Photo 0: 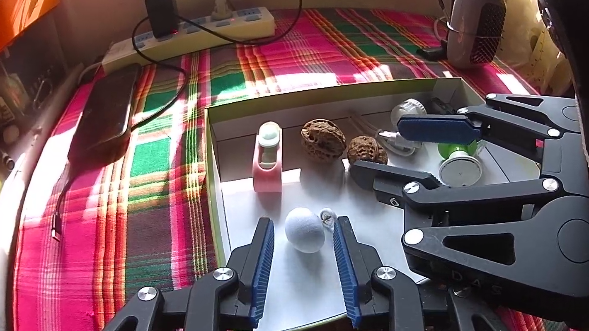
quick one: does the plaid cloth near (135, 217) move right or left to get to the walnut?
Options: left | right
right
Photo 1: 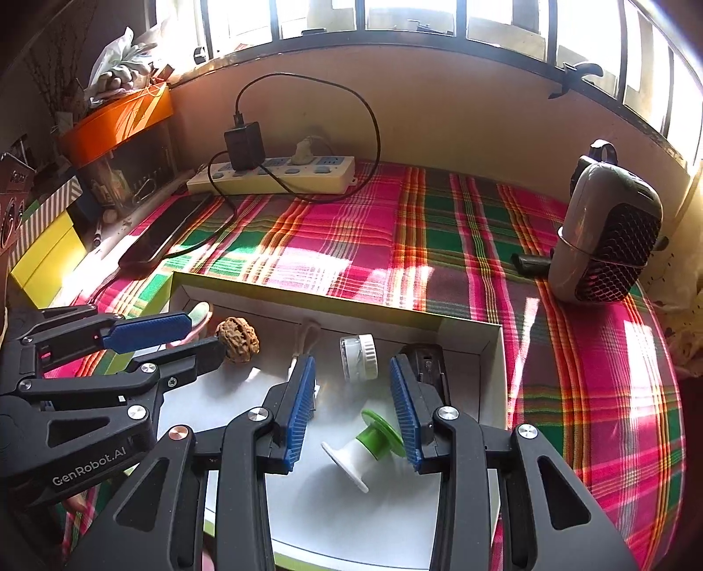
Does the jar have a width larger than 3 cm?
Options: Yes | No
No
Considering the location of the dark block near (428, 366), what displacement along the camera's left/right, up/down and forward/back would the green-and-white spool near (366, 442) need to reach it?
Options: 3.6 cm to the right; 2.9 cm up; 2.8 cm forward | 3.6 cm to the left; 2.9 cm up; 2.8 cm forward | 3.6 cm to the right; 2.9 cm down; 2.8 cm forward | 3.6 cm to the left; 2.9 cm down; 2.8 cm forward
3.6 cm to the right; 2.9 cm up; 2.8 cm forward
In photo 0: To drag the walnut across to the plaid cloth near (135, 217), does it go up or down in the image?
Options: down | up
down
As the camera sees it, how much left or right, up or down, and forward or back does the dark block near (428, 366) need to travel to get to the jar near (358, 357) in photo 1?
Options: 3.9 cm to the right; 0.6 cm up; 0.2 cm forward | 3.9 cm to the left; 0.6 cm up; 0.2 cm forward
3.9 cm to the left; 0.6 cm up; 0.2 cm forward
